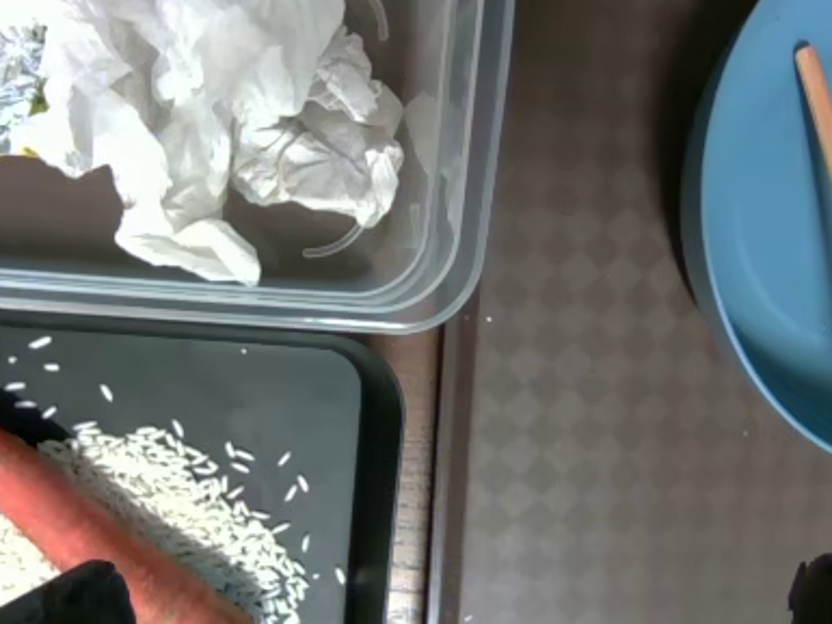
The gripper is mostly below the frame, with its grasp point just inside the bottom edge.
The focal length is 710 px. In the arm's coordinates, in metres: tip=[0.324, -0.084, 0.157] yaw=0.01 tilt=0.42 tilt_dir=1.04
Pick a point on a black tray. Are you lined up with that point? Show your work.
Black tray: pixel (282, 391)
Spot straight below the gripper: (352, 398)
Error right in the picture ≈ -0.025 m
Error up in the picture ≈ 0.003 m
Picture right, in the arm's axes = (cos(yaw), sin(yaw)) = (cos(0.01), sin(0.01)) = (1.000, 0.010)
Picture up, in the arm's axes = (-sin(yaw), cos(yaw)) = (-0.010, 1.000)
Move = error right × picture right + error up × picture up = -0.025 × (1.000, 0.010) + 0.003 × (-0.010, 1.000) = (-0.025, 0.003) m
New position = tip + move = (0.324, -0.084) + (-0.025, 0.003) = (0.299, -0.081) m
Distance to move = √((-0.025)² + 0.003²) = 0.025 m
Lined up (within 0.02 m)? 0.025 ≥ 0.02, so no
